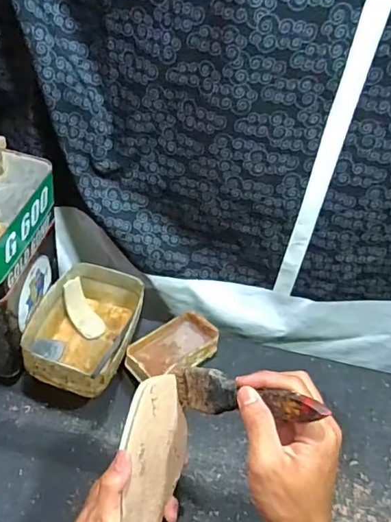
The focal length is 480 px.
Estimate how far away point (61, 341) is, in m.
0.626
